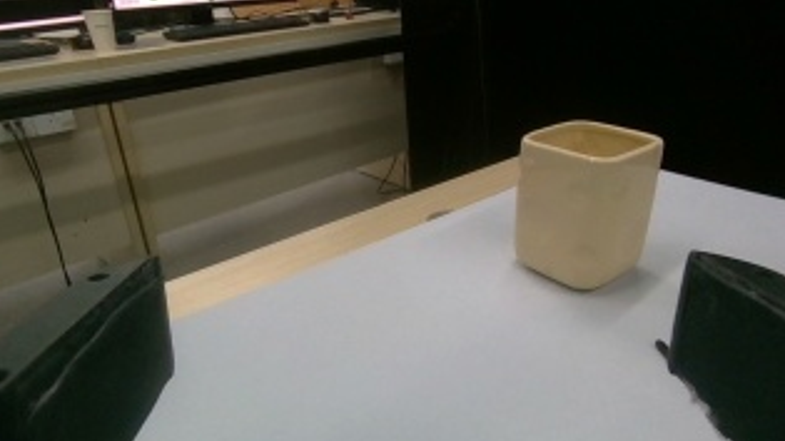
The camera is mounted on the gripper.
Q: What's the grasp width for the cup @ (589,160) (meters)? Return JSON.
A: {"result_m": 0.099}
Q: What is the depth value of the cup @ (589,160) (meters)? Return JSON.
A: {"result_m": 0.368}
